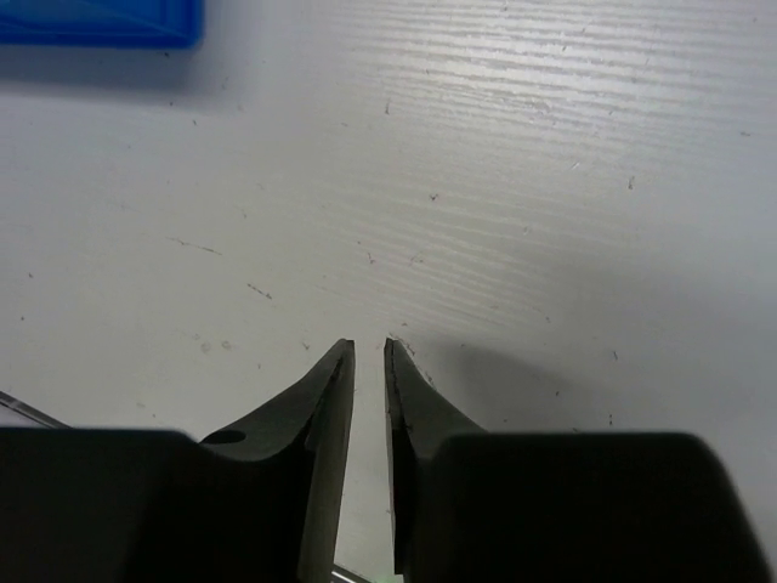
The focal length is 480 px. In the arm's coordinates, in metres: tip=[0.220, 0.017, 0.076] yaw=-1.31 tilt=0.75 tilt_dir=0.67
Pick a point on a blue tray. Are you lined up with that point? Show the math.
Blue tray: at (88, 23)
Spot straight below the gripper: (428, 307)
Offset right in the image ≈ -0.147 m
Offset up in the image ≈ 0.122 m
Image right, in the arm's axes = (cos(yaw), sin(yaw)) = (cos(-1.31), sin(-1.31)) = (0.258, -0.966)
Image up, in the arm's axes = (-sin(yaw), cos(yaw)) = (0.966, 0.258)
Move = offset right × image right + offset up × image up = -0.147 × (0.258, -0.966) + 0.122 × (0.966, 0.258) = (0.080, 0.173) m
Goal = tip + move = (0.220, 0.017) + (0.080, 0.173) = (0.300, 0.190) m
Distance to move = √(0.080² + 0.173²) = 0.191 m
Lined up (within 0.02 m)? 0.191 ≥ 0.02, so no
